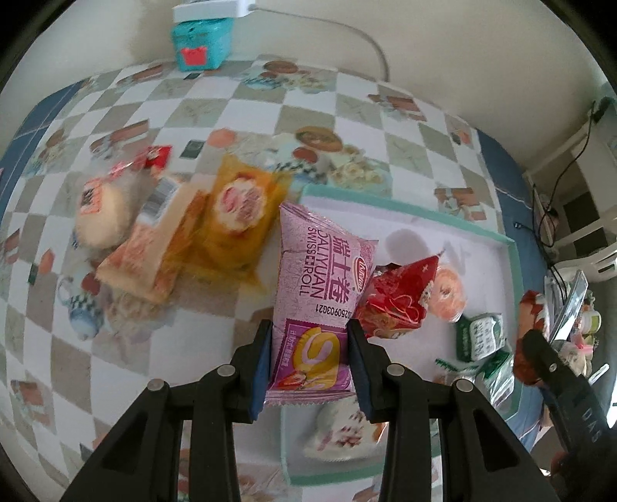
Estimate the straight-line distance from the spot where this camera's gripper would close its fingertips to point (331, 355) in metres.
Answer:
0.031

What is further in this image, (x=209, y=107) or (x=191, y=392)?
(x=209, y=107)

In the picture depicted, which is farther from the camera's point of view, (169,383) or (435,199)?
(435,199)

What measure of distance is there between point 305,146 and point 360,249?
0.514 feet

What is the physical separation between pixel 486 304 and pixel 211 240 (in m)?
0.289

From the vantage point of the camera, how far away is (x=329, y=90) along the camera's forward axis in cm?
26.3

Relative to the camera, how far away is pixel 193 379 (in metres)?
0.148

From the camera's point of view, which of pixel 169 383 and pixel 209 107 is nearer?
pixel 169 383

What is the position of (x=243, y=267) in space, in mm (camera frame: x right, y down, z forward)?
(-45, 1, 163)

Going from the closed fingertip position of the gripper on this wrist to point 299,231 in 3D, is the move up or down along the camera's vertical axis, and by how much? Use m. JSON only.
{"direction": "up", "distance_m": 0.051}

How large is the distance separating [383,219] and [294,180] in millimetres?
91

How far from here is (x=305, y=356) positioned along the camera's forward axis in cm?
9.9

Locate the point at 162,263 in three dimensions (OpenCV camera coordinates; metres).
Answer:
(-0.099, -0.001, 0.141)

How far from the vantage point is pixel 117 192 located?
0.142m

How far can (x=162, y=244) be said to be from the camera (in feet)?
0.460

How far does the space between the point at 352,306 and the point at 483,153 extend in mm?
431

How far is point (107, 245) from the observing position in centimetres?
14.6

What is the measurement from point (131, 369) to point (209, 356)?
0.073m

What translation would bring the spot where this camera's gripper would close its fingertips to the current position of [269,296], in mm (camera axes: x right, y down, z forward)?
(-29, -11, 47)

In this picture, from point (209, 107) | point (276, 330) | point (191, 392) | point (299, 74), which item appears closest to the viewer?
point (191, 392)

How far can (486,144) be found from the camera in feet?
1.090

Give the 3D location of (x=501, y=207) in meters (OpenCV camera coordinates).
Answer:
(0.313, -0.094, 0.280)

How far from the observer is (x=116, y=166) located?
5.36 inches

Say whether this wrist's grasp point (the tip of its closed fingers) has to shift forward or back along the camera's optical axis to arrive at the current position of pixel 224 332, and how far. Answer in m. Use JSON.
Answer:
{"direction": "forward", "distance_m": 0.033}

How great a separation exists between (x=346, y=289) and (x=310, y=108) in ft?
0.793

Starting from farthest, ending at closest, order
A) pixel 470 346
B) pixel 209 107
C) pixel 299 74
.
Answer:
pixel 299 74 > pixel 209 107 > pixel 470 346

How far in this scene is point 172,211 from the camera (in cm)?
14.5
